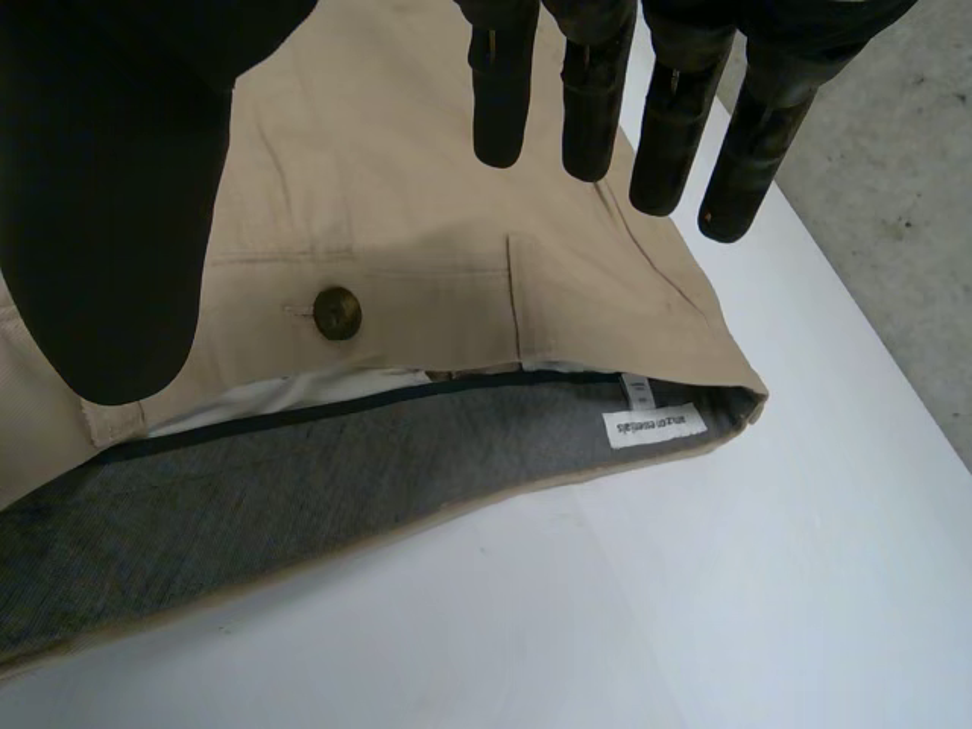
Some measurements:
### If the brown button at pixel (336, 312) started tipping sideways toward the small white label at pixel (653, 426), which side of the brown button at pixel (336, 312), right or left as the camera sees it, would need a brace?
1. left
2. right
2.

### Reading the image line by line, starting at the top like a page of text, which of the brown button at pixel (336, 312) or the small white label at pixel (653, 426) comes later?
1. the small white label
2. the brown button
1.

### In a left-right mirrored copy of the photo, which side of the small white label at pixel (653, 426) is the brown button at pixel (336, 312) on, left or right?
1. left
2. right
2.

